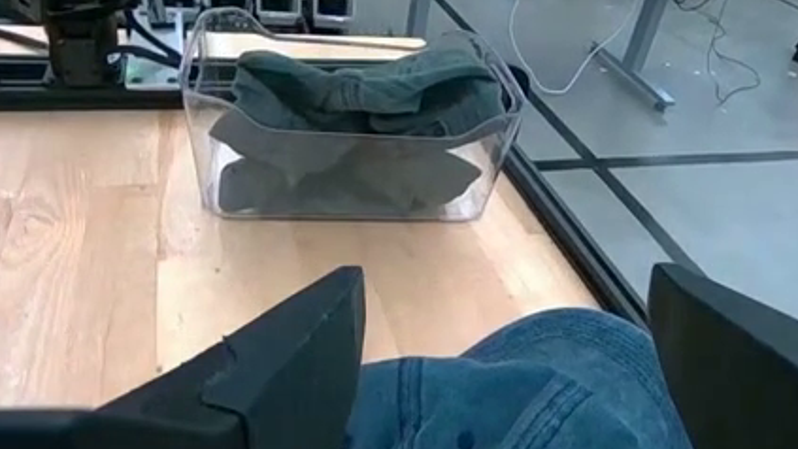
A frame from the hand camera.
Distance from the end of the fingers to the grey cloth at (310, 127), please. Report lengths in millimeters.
It's 351 millimeters.
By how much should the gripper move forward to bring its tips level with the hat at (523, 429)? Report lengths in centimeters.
About 12.9 centimeters along the axis.
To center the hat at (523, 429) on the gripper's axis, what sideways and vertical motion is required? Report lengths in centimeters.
Go 2.6 centimeters right and 15.1 centimeters down.
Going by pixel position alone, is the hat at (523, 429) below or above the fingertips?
The hat at (523, 429) appears below the fingertips in the picture.
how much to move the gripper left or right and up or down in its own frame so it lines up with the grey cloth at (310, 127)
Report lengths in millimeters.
Go 108 millimeters left and 60 millimeters down.
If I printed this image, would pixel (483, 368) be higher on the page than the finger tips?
No.
